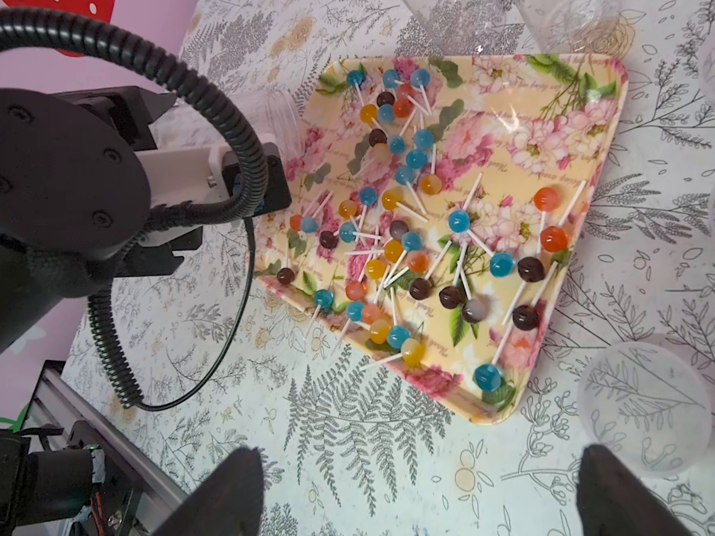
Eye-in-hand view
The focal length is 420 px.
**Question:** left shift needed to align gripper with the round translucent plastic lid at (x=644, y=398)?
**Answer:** No

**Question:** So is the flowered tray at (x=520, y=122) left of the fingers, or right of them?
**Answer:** The answer is right.

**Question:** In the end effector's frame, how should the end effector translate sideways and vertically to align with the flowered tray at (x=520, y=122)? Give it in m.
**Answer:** The gripper should go 0.069 meters right and 0.027 meters up.

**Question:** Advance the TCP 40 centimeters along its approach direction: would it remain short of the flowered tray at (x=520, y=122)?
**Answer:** No

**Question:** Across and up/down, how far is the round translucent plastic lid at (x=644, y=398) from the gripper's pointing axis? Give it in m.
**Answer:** Go 0.109 meters right and 0.067 meters down.

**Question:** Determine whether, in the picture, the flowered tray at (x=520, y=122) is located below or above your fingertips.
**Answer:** In the picture, the flowered tray at (x=520, y=122) is above the fingertips.

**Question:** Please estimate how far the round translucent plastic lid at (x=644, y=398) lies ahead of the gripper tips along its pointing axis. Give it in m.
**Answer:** Around 0.087 meters forward.

